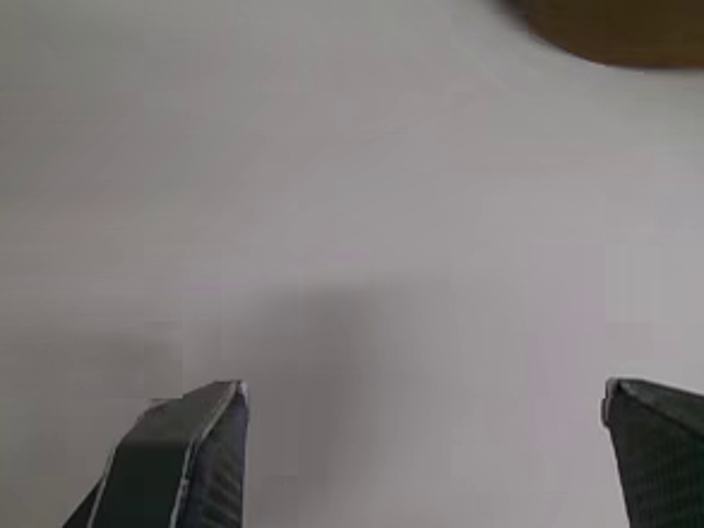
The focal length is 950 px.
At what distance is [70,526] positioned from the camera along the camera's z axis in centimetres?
6.8

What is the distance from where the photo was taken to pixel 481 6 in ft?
0.594

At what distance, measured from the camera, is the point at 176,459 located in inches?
2.90

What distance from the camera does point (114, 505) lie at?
0.069m

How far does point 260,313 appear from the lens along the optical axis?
0.125 meters

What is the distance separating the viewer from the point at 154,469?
73mm

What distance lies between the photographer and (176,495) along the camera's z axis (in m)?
0.070

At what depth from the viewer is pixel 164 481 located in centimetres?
7.1

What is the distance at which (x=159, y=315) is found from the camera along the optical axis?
0.372 ft
